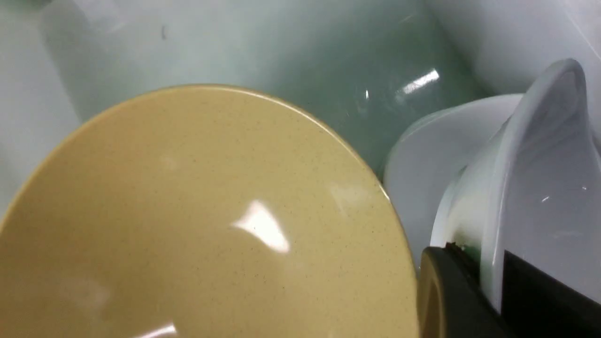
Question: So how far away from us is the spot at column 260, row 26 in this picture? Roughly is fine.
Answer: 16 inches

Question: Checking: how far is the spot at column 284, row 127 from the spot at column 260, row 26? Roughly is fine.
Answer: 8 inches

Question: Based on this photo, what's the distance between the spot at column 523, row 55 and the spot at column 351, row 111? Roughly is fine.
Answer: 6 inches

